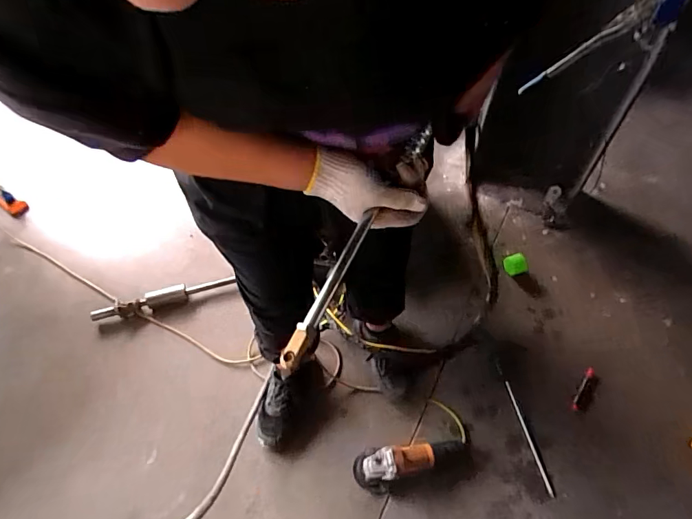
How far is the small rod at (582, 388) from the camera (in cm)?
125.9
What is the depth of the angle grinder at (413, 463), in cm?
109.1
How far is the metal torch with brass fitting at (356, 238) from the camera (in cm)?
51.5
